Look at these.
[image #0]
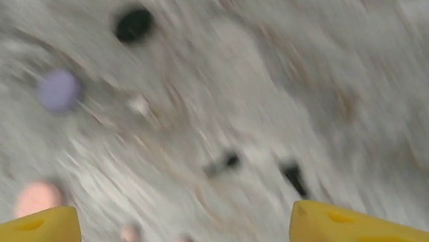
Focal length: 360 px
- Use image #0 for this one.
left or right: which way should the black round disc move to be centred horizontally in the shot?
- Right.
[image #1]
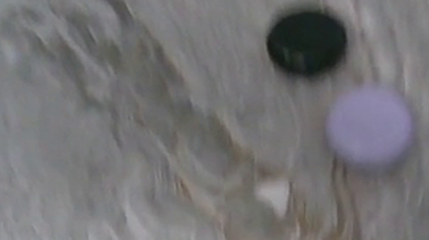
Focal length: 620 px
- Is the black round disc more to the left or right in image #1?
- Right.
